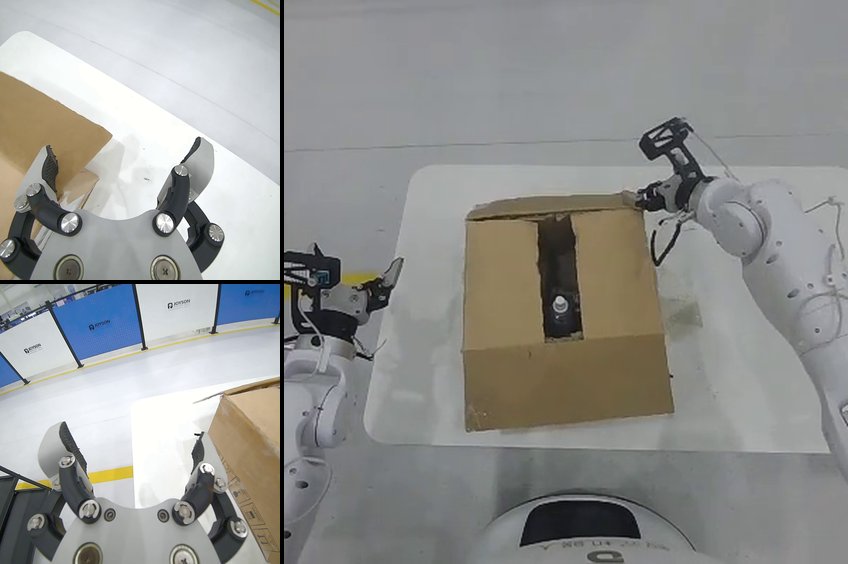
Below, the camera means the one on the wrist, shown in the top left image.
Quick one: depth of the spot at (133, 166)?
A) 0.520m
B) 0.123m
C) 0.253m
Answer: C
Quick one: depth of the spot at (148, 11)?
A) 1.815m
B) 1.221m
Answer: B
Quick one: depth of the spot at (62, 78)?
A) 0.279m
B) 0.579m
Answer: A
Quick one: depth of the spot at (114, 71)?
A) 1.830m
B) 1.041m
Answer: B
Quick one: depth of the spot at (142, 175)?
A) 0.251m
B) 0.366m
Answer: A
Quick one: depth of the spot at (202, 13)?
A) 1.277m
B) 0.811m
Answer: A
